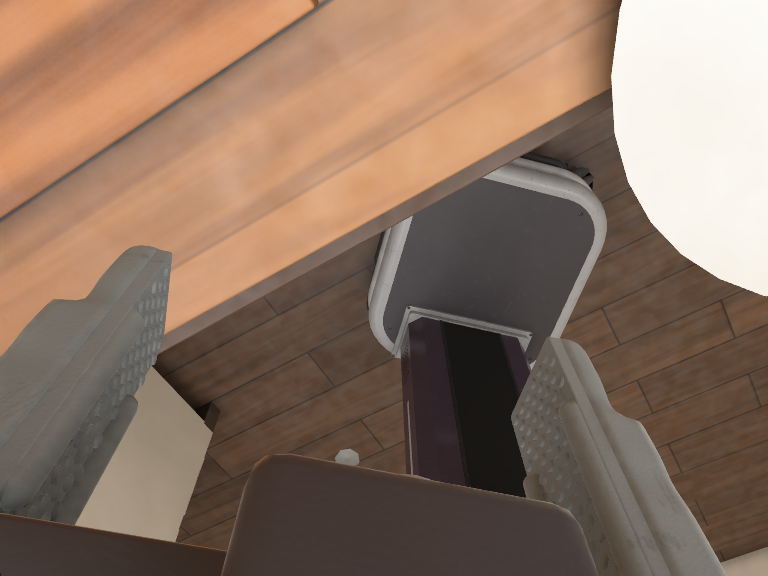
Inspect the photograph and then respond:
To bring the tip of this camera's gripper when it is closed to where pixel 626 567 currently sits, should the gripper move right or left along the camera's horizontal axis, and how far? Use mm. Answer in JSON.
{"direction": "right", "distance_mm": 47}

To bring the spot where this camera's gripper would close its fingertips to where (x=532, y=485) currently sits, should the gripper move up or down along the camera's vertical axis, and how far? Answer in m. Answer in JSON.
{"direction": "down", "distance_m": 0.032}

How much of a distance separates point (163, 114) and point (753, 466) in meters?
1.939

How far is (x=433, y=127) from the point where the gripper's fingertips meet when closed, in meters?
0.257

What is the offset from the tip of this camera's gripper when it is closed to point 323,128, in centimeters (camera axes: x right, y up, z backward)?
(-3.1, 11.4, -22.6)

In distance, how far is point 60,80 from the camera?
0.333 metres

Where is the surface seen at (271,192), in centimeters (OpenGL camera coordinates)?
(-7.5, 6.3, -40.4)

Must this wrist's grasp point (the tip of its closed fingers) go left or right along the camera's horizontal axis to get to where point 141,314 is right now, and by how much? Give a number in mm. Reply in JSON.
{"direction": "left", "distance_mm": 41}

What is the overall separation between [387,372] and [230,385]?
1.375 feet

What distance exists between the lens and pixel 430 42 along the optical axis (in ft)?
1.180

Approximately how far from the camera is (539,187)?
1.098 metres

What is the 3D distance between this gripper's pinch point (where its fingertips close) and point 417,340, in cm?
99.2

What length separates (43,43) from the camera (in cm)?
32.4

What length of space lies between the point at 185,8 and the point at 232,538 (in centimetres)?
32.8

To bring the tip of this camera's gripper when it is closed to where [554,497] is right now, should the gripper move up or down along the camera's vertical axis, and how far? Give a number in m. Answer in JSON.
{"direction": "down", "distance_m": 0.032}

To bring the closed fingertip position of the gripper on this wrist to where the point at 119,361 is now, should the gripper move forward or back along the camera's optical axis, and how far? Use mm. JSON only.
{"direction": "back", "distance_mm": 47}

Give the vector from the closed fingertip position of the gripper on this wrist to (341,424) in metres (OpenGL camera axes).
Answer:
(-0.110, -0.364, -1.524)

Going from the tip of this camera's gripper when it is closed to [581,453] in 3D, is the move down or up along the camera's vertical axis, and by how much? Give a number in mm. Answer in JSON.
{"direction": "down", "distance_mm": 19}

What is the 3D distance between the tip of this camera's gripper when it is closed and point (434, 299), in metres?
1.056

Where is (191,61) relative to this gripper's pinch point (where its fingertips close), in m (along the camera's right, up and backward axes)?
(-0.096, 0.136, -0.171)
